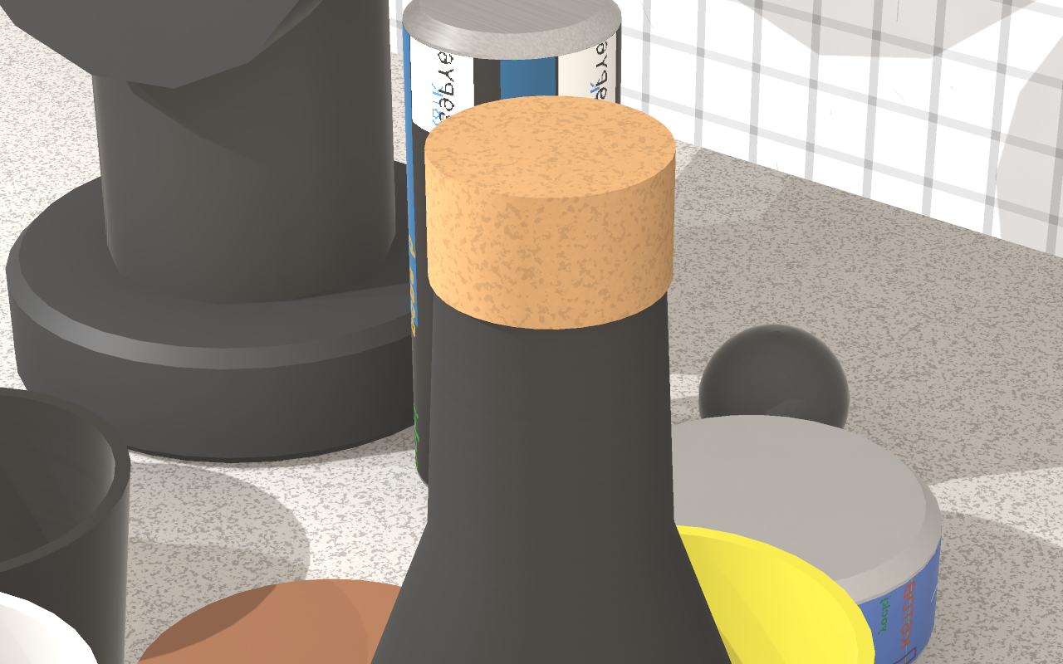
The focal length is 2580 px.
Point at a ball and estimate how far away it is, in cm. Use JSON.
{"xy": [775, 377], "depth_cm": 66.0}
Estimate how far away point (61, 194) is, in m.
0.84
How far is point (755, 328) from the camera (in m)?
0.68
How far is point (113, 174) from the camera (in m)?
0.70
